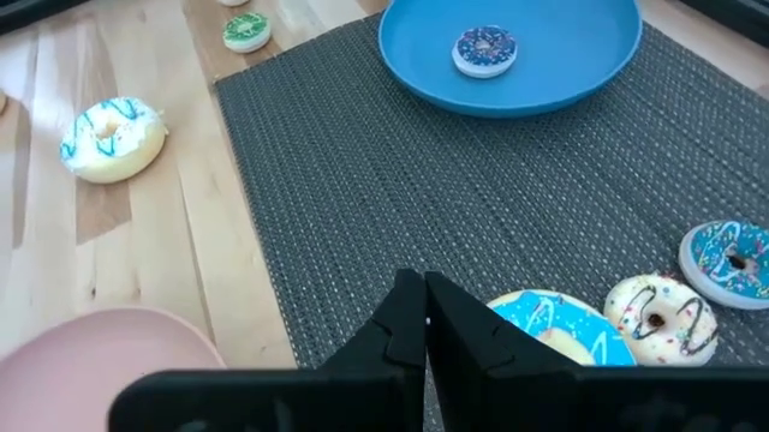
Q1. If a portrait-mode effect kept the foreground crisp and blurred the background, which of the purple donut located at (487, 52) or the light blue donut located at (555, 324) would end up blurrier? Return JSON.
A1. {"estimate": "the purple donut"}

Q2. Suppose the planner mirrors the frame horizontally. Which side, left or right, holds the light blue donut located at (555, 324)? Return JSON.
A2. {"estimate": "left"}

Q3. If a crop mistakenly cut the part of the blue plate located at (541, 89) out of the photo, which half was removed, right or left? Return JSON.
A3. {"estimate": "right"}

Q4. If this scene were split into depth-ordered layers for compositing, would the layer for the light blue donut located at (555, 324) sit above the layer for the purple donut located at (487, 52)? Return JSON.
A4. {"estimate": "yes"}

